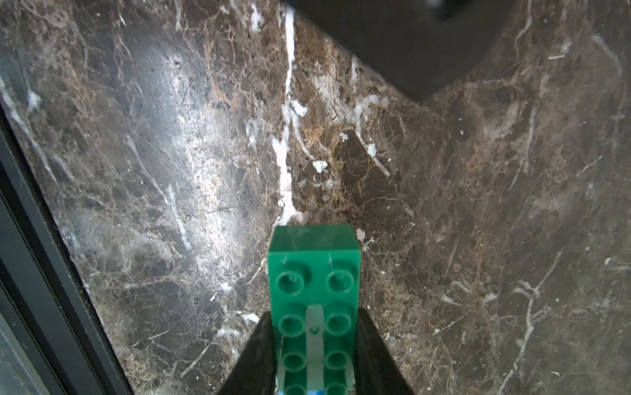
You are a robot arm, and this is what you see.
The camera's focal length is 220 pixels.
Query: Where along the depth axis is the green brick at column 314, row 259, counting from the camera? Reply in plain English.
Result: That's 75 millimeters.
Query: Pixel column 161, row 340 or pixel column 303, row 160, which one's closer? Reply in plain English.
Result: Going with pixel column 303, row 160.
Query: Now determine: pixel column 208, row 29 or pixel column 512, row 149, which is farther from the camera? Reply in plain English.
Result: It would be pixel column 512, row 149.
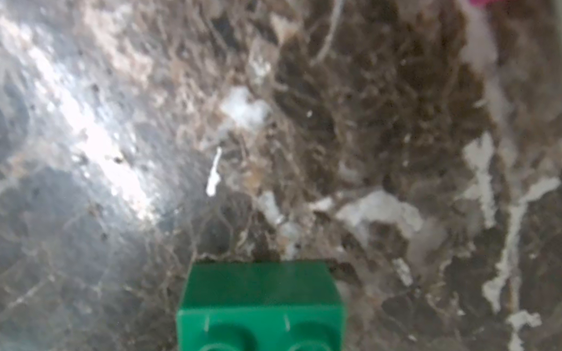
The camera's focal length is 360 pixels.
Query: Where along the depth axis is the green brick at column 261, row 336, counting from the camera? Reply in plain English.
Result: That's 65 millimeters.
